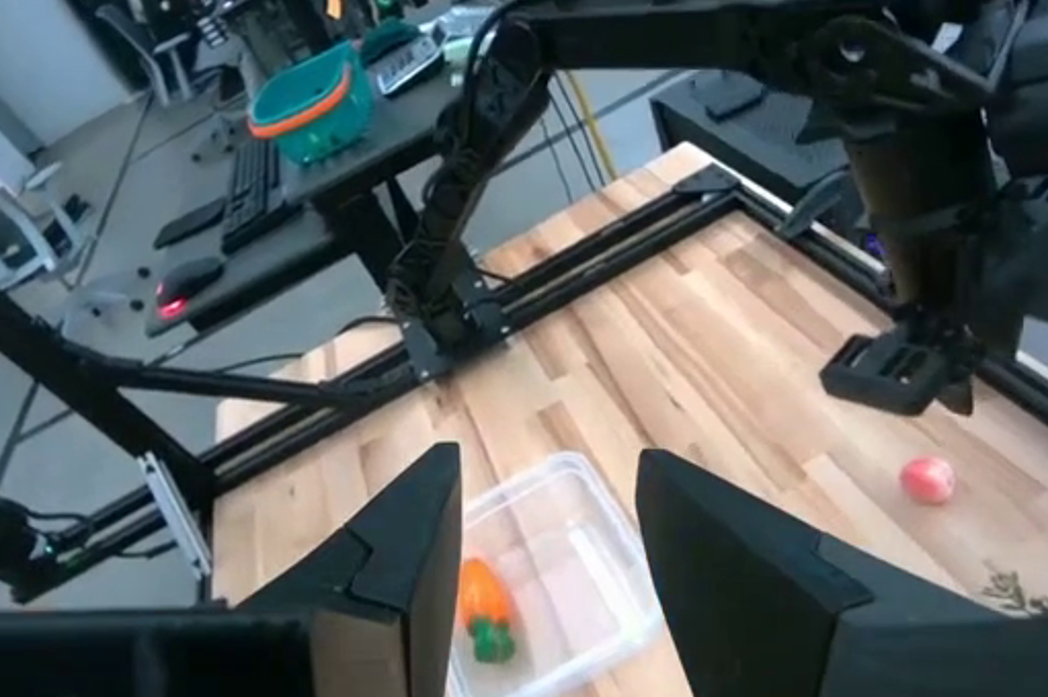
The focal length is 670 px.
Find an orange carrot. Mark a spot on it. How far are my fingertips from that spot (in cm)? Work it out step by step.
Where the fingertips would meet: pixel (541, 473), depth ≈ 10.9 cm
Orange carrot: pixel (485, 595), depth ≈ 54.0 cm
Ahead = object depth - fingertip depth = 54.0 - 10.9 = 43.1 cm
Right of the fingertips ≈ -0.4 cm
Down from the fingertips ≈ 17.3 cm
Straight-line distance = √(ahead² + right² + down²) = √(43.1² + (-0.4)² + 17.3²) = 46.4 cm
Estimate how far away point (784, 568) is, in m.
0.067
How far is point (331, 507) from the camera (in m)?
0.725
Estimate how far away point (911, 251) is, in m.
0.341
